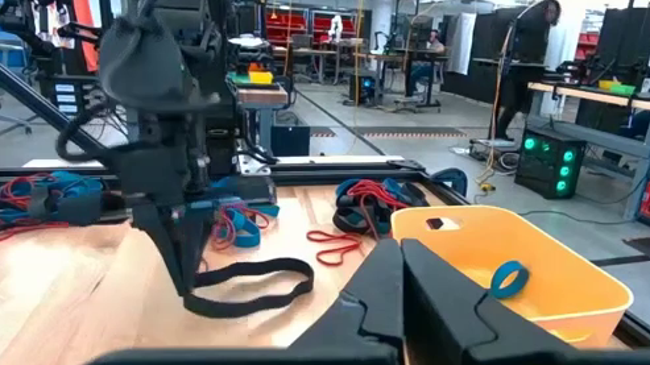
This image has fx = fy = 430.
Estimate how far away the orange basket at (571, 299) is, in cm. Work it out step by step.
True size ≈ 21.2 cm
Edge pixels: (427, 208), (617, 325)
Size in the image = sqrt((617 - 427)^2 + (325 - 208)^2) = 223 px
Depth = focal length * true size / size in the image = 430 * 21.2 / 223 = 40.9 cm
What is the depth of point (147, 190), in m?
0.334
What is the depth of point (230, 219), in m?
0.545
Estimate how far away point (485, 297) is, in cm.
7.3
